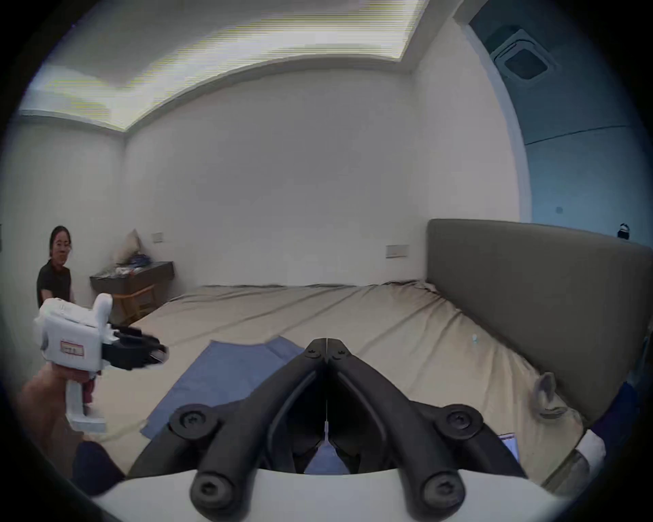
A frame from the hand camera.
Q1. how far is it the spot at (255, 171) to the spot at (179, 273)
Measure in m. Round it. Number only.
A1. 1.2

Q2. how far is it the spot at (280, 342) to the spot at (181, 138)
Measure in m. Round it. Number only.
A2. 1.9

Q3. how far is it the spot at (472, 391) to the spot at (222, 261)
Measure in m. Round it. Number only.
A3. 1.7

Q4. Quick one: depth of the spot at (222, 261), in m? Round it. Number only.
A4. 1.4

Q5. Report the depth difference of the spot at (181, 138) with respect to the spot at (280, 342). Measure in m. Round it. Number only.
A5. 0.5

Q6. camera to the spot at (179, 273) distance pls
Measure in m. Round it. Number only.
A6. 1.5

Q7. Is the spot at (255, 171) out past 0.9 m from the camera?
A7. Yes.

